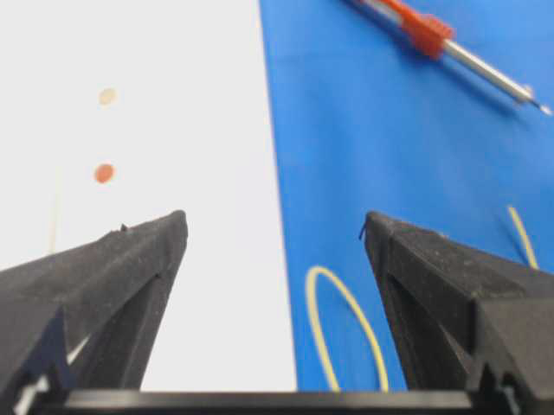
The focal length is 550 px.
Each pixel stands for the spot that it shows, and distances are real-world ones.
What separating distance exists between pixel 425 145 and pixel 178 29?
0.215m

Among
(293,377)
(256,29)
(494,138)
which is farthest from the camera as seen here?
(256,29)

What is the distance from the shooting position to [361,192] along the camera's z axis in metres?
0.376

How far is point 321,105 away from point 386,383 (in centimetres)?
19.9

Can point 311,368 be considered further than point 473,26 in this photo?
No

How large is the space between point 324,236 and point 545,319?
0.294 meters

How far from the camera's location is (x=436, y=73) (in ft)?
1.361

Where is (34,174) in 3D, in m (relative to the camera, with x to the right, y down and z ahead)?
(-0.162, -0.021, 0.382)

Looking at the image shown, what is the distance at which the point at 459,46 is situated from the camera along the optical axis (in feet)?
1.397

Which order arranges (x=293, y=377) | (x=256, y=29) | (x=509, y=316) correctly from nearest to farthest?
(x=509, y=316) → (x=293, y=377) → (x=256, y=29)

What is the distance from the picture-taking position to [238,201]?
383 millimetres

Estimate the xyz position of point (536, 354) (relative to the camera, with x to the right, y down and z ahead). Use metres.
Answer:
(0.035, 0.019, 0.070)

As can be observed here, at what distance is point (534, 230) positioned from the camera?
35.3 cm

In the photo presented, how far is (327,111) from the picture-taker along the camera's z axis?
40.5cm

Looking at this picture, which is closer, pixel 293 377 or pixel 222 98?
pixel 293 377

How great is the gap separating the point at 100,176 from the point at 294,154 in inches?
5.31

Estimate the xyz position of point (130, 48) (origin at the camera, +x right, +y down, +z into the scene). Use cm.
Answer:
(-10.7, -12.1, 42.9)

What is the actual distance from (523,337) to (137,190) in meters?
0.317

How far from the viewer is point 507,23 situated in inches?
17.19

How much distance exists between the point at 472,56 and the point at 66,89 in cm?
30.2

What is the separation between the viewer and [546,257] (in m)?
0.344

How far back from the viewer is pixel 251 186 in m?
0.390

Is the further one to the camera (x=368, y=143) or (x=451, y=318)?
(x=368, y=143)
